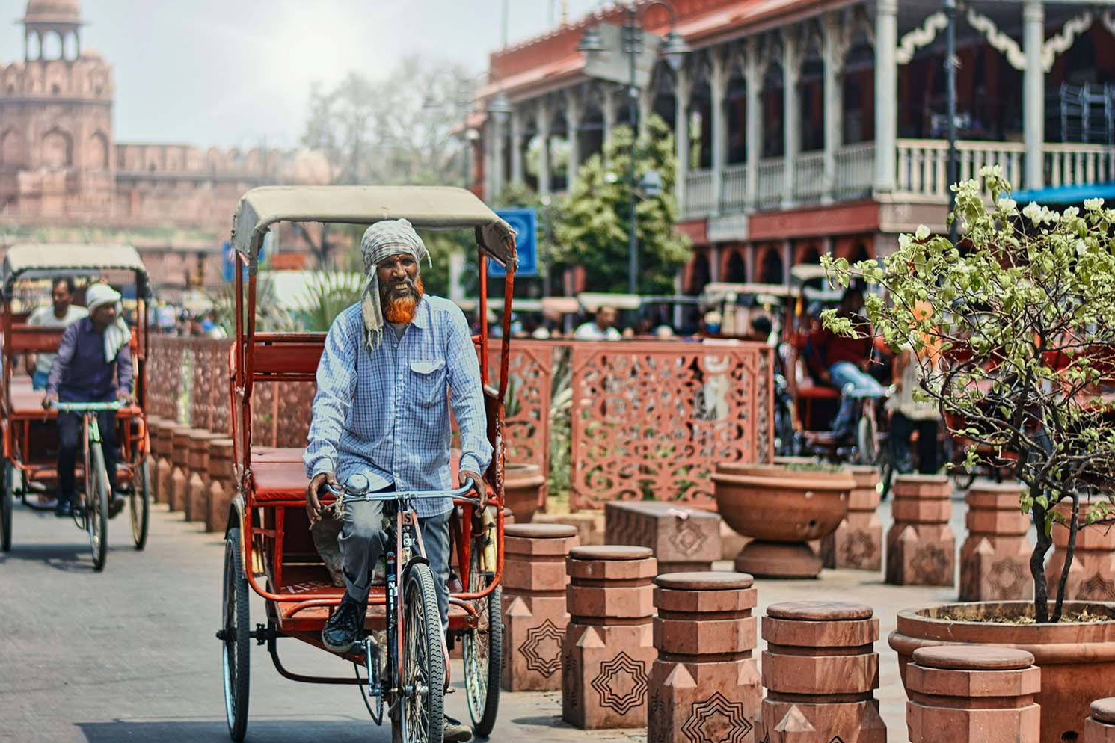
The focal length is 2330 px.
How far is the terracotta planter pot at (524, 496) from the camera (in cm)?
1335.9
